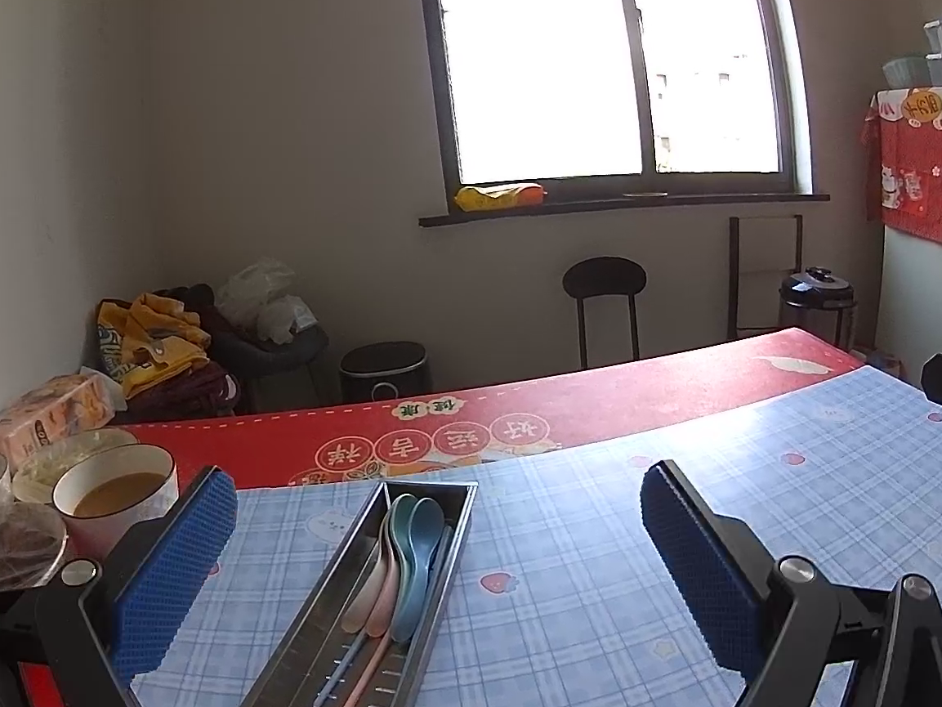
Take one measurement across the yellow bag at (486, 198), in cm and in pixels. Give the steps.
Actual size ≈ 25.9 cm
Edge pixels: (453, 200), (545, 196)
Apparent size = sqrt((545 - 453)^2 + (200 - 196)^2) = 92 px
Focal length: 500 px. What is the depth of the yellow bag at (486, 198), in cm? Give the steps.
Distance from the camera = focal length * actual size / apparent size = 500 * 25.9 / 92 = 140.8 cm
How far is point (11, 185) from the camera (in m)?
0.657
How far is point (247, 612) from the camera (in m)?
0.347
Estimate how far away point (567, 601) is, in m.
0.334
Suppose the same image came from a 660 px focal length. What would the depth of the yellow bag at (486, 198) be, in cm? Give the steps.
Distance from the camera = focal length * actual size / apparent size = 660 * 25.9 / 92 = 185.8 cm
